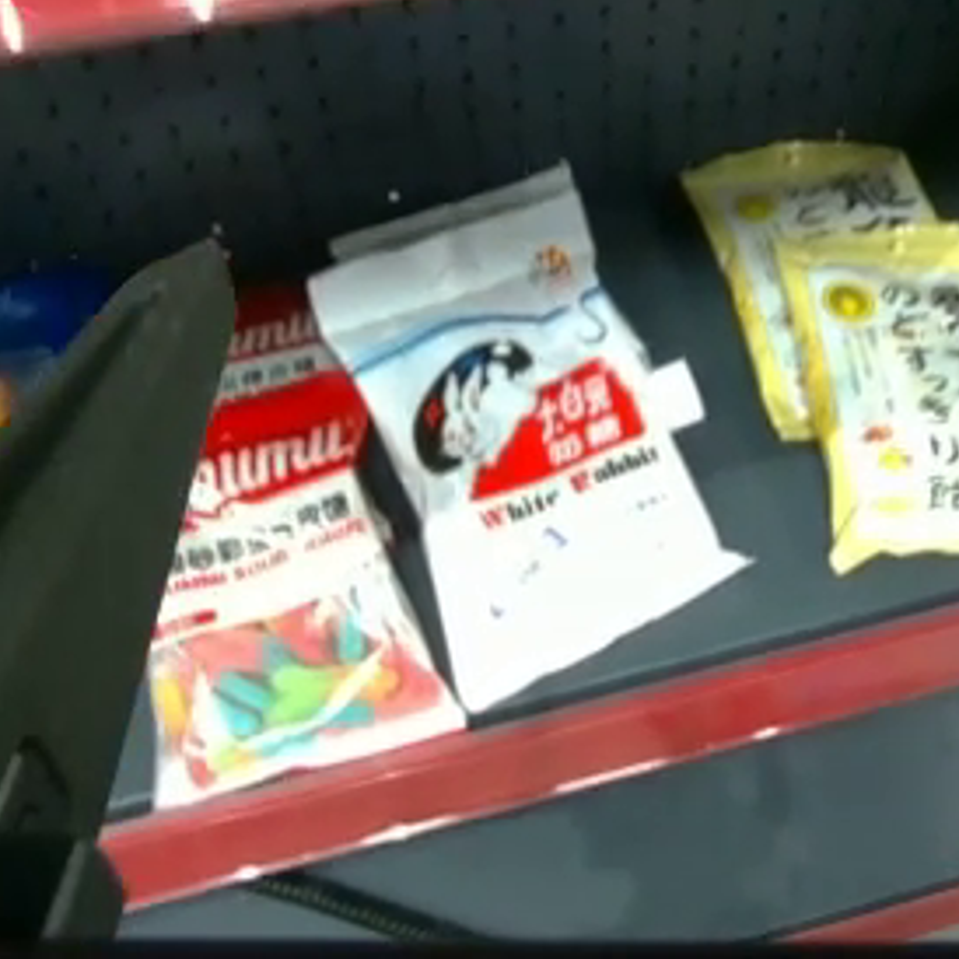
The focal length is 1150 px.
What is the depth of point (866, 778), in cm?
85.9
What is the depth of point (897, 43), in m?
0.638
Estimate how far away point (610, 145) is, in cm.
64.1
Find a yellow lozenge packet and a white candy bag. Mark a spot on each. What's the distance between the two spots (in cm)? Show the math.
Yellow lozenge packet: pixel (936, 404), depth ≈ 55.1 cm
White candy bag: pixel (470, 323), depth ≈ 54.7 cm
Difference across the image ≈ 22.7 cm
Depth difference = 55.1 - 54.7 = 0.4 cm
Straight-line distance = sqrt(difference across the image^2 + depth difference^2) = sqrt(22.7^2 + 0.4^2) = 22.7 cm
